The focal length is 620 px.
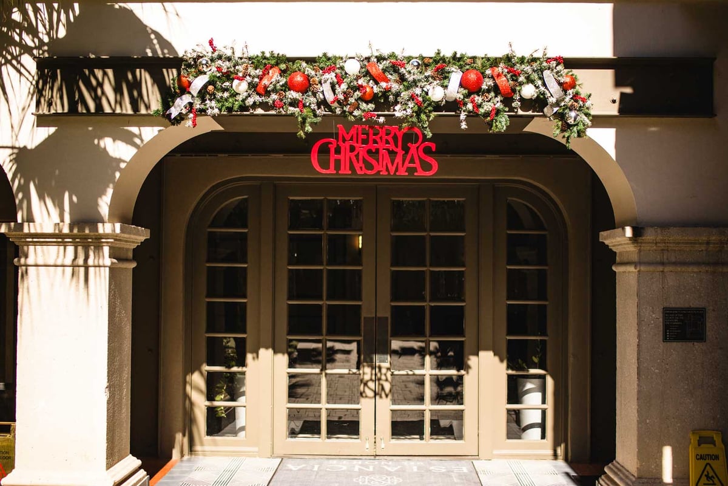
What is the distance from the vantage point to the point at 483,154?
6504mm

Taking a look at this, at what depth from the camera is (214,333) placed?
679cm

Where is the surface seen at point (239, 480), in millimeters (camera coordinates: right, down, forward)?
(-1207, 2300, 6008)

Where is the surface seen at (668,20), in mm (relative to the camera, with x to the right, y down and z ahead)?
(2380, -1736, 4844)

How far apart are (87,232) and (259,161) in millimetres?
2233

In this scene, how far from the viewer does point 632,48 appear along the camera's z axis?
15.9 ft

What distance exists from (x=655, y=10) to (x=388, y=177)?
9.70ft

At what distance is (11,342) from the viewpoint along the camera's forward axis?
6523mm

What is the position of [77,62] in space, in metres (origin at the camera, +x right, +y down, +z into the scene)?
(-2.25, -1.41, 4.88)

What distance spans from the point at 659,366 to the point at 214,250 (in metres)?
4.50

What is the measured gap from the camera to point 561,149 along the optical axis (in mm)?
6504

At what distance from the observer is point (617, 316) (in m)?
5.16

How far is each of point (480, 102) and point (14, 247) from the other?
5.03 m

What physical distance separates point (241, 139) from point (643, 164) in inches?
154

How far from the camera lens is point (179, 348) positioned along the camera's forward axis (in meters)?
6.62

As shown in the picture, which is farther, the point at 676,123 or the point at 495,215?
the point at 495,215

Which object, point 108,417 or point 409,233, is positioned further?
point 409,233

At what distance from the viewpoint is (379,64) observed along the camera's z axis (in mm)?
4730

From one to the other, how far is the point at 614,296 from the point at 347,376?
2952 millimetres

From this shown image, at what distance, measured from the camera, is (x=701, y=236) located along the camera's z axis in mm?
4703
